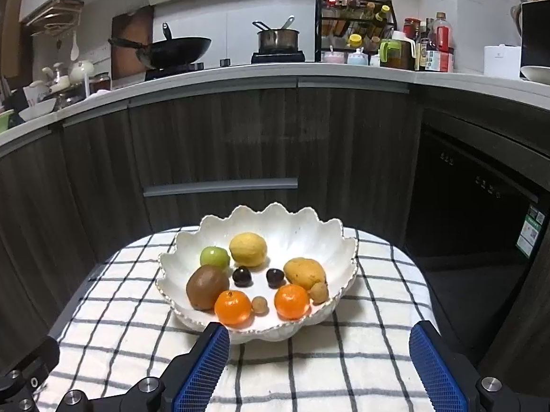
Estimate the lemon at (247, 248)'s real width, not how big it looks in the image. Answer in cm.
about 5.9cm
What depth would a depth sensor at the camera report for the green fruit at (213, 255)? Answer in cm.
about 41.9cm
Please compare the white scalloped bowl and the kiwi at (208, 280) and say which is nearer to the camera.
the kiwi
